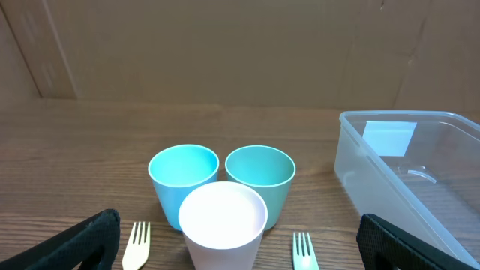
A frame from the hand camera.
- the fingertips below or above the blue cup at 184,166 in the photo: below
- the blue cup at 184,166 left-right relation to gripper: left
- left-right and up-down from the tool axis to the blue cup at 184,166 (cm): left 7; down 10
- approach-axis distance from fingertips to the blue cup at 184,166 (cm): 18
